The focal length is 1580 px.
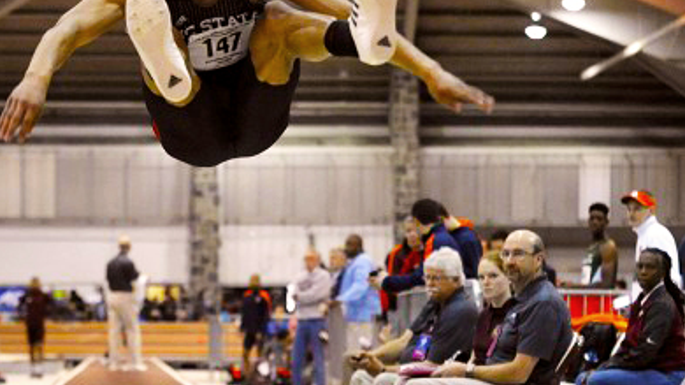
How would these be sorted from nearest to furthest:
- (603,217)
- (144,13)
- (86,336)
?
(144,13) < (603,217) < (86,336)

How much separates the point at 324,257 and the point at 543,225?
14.4 feet

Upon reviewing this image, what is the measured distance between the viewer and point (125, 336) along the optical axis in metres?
25.4

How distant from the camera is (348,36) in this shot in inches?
228

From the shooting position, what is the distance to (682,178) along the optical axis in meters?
31.8

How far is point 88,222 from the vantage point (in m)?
31.8

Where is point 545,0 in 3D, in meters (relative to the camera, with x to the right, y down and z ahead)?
(3.01, -2.86, 23.79)

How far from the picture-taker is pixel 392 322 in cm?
1339

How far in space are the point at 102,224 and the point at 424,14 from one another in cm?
780

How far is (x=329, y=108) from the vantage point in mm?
32574

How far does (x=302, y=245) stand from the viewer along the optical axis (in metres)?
31.6

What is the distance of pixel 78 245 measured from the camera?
31.6m

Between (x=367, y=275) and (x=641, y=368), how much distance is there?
256 inches

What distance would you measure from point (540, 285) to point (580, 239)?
23673mm

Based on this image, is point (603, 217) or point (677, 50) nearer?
point (603, 217)

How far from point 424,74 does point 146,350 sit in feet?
80.2

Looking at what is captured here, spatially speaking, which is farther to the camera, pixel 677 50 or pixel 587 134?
pixel 587 134

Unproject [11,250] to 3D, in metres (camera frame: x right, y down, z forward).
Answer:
(-6.70, 1.18, 31.53)

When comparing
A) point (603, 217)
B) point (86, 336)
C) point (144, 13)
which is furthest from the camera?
point (86, 336)

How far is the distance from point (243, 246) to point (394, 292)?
62.2 feet

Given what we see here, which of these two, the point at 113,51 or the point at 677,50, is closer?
the point at 677,50

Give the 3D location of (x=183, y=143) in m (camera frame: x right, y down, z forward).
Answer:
(-0.68, -0.21, 6.76)

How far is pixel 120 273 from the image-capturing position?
23.5 meters
